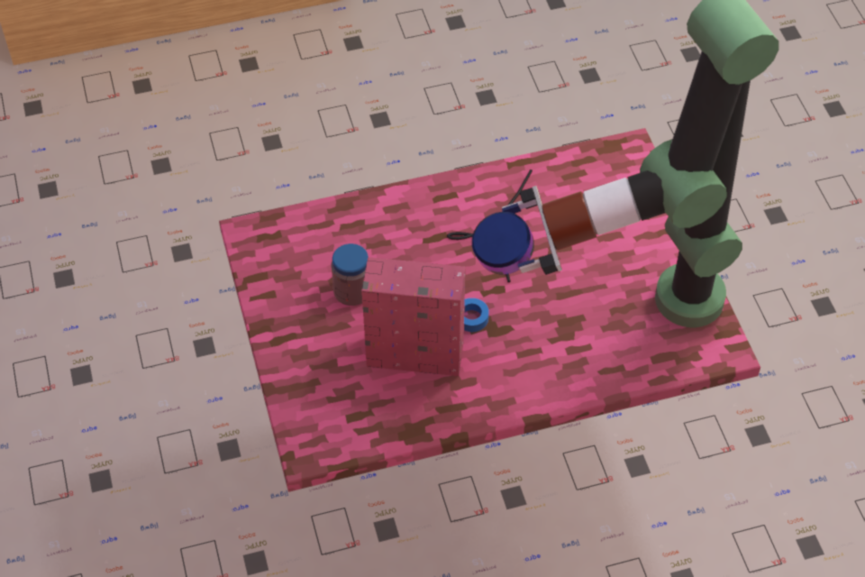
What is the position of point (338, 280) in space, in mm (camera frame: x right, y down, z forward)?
(-151, -12, 2547)

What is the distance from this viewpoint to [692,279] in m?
2.503

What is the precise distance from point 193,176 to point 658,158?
182.0cm

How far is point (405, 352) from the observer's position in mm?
2482

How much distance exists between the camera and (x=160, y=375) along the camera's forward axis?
3.445 meters

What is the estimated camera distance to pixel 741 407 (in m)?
3.394

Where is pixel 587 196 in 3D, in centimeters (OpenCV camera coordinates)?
(21.4, -12.8, 220.2)

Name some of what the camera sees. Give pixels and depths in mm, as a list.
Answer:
- box [414,315]: 2397 mm

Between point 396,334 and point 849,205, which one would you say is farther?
point 849,205

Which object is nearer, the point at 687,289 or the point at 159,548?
the point at 687,289

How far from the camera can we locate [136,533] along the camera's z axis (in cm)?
322.1

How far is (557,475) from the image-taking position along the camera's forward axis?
3.298 meters

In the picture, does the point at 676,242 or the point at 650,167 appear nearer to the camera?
the point at 650,167

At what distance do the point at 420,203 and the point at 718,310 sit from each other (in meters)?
0.541

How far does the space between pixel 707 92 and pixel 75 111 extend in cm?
218.7

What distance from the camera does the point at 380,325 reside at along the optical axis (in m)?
2.428

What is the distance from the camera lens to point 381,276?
2.377 metres

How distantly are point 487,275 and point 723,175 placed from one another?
497 mm
